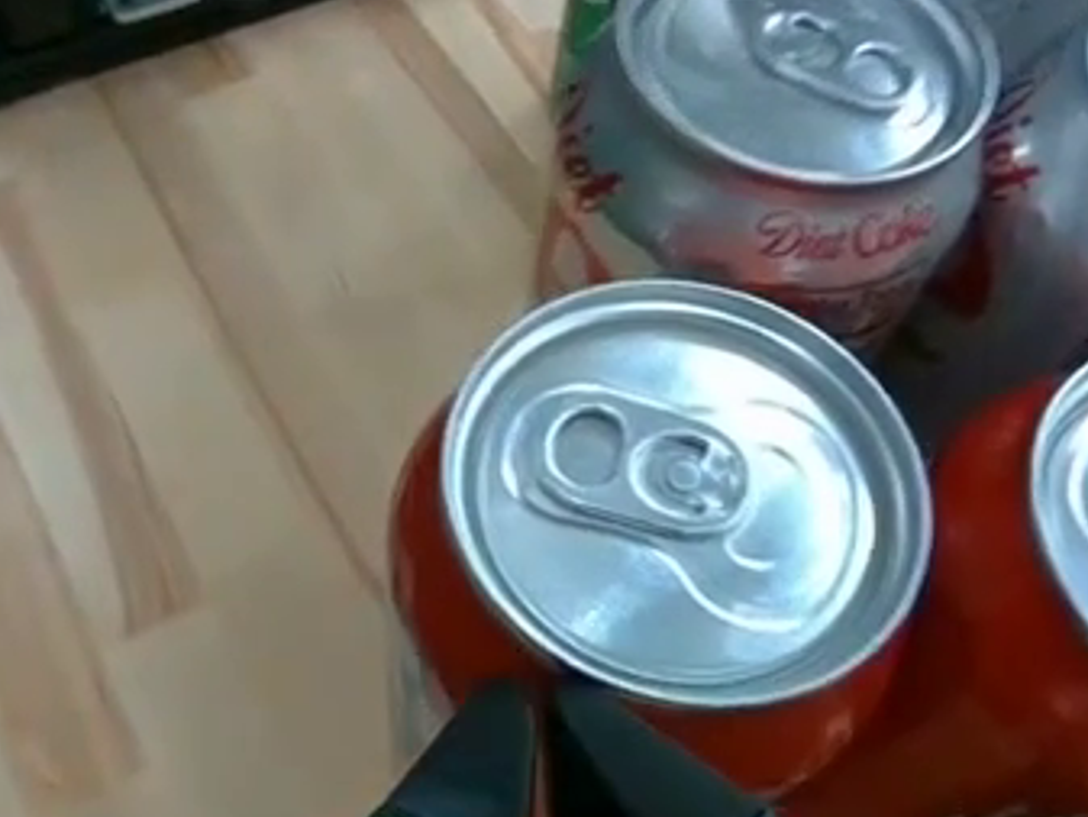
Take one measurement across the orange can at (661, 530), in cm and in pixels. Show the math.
Actual size ≈ 6.1 cm
Edge pixels: (393, 504), (924, 557)
Apparent size = √((924 − 393)² + (557 − 504)²) = 534 px
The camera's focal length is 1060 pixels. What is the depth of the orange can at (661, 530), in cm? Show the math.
Depth = focal length × actual size / apparent size = 1060 × 6.1 / 534 = 12.1 cm
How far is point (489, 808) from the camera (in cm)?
7.6
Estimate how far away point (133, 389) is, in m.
0.432
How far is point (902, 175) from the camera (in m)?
0.140
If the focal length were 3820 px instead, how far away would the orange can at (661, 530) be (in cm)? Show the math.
Depth = focal length × actual size / apparent size = 3820 × 6.1 / 534 = 43.6 cm
